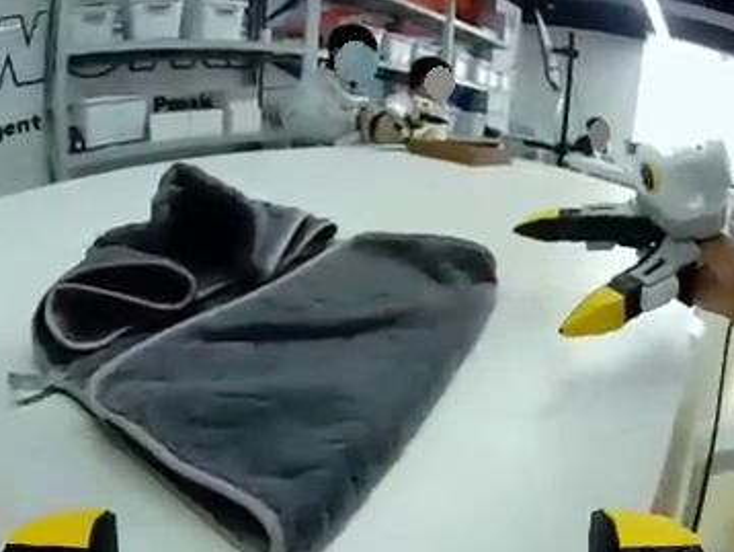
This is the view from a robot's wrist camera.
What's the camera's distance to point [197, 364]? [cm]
23
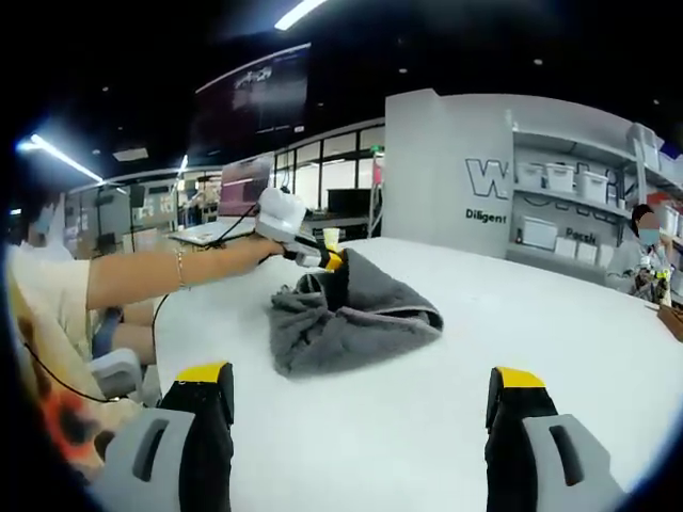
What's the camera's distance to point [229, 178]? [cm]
76
